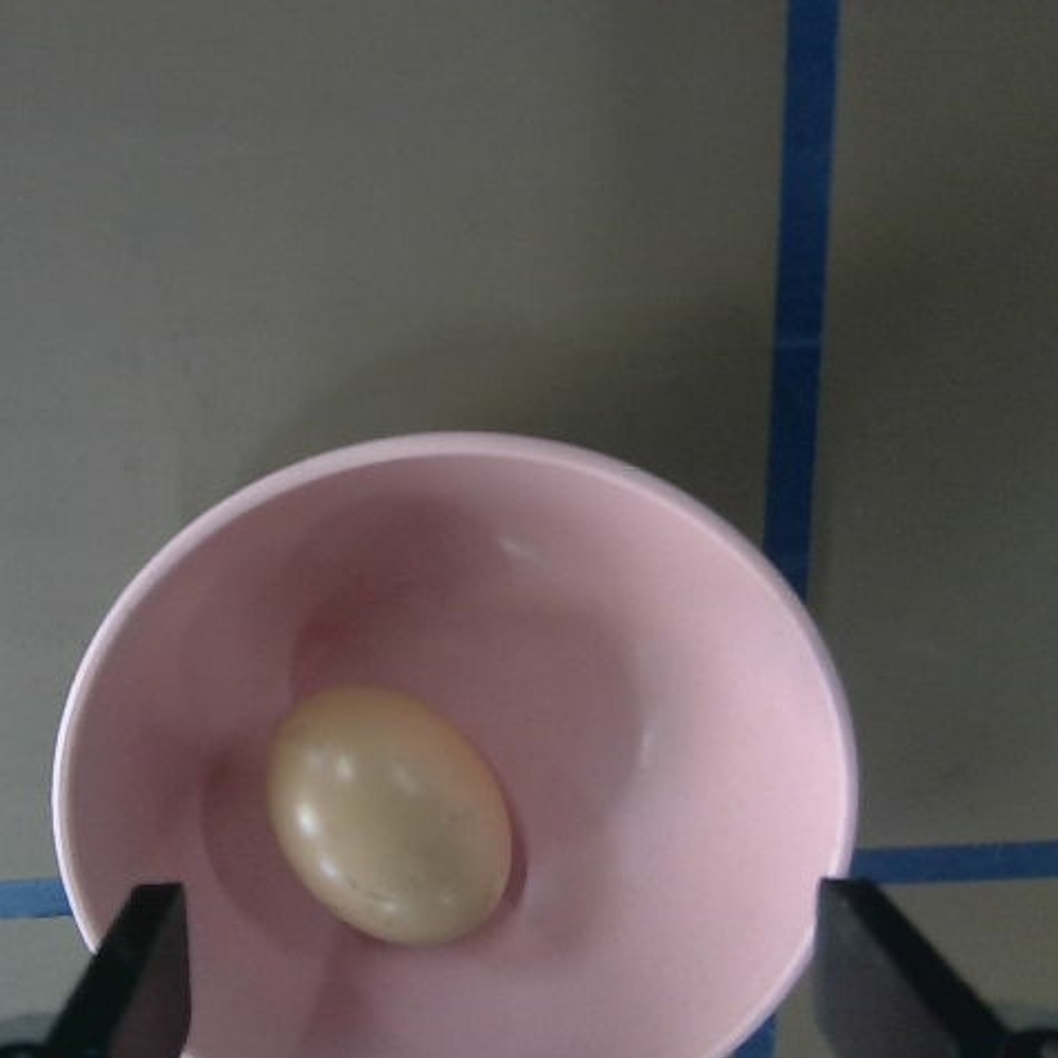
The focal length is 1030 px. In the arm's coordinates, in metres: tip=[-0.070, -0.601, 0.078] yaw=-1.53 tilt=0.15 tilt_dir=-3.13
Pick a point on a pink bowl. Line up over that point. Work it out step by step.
Pink bowl: pixel (639, 676)
Where the gripper would land: (478, 765)
Error right in the image ≈ 0.033 m
Error up in the image ≈ 0.017 m
Image right, in the arm's axes = (cos(yaw), sin(yaw)) = (cos(-1.53), sin(-1.53)) = (0.041, -0.999)
Image up, in the arm's axes = (-sin(yaw), cos(yaw)) = (0.999, 0.041)
Move = error right × image right + error up × image up = 0.033 × (0.041, -0.999) + 0.017 × (0.999, 0.041) = (0.018, -0.032) m
Goal = tip + move = (-0.070, -0.601) + (0.018, -0.032) = (-0.052, -0.633) m
Length of the move = √(0.018² + (-0.032)²) = 0.037 m
Lined up already (within 0.02 m)? 0.037 ≥ 0.02, so no
